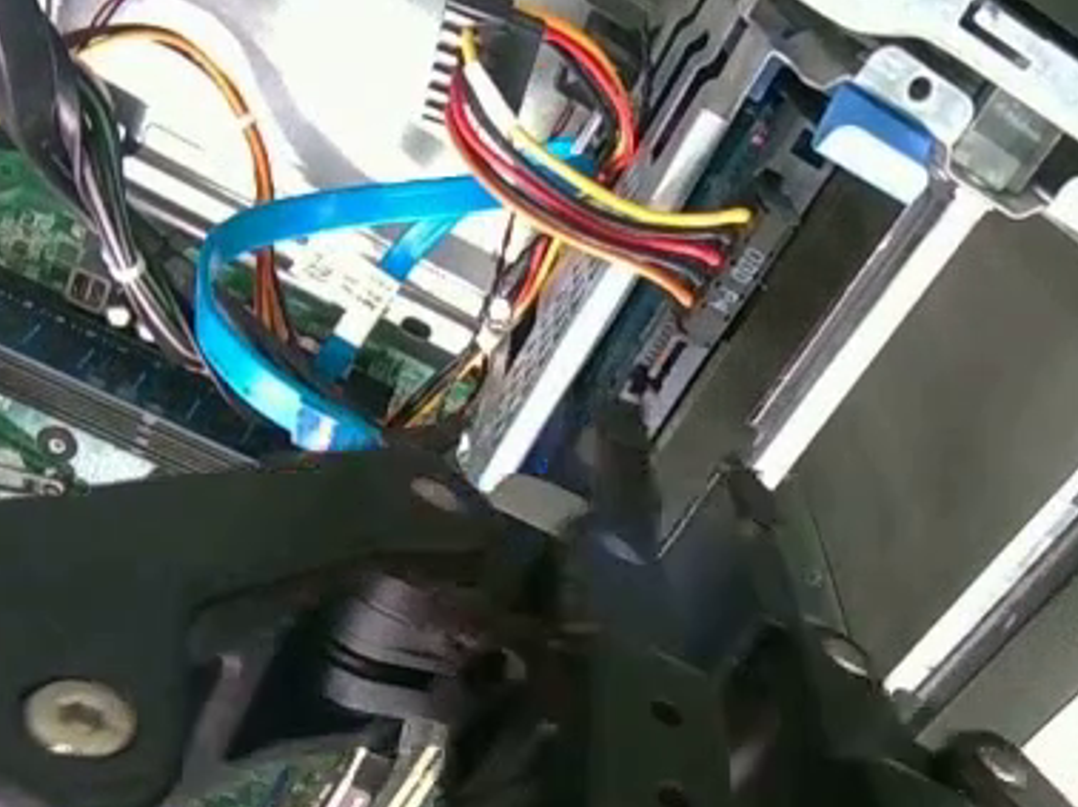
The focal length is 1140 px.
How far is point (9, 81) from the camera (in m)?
0.19
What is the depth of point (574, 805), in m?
0.08
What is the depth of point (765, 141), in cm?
17.0
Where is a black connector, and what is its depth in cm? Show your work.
Position in the image: (509, 29)
Endpoints: (438, 49), (532, 70)
Span in pixels = sqrt((532 - 438)^2 + (70 - 49)^2) = 96 px
True span ≈ 1.5 cm
Distance = focal length * true span / span in pixels = 1140 * 1.5 / 96 = 17.8 cm
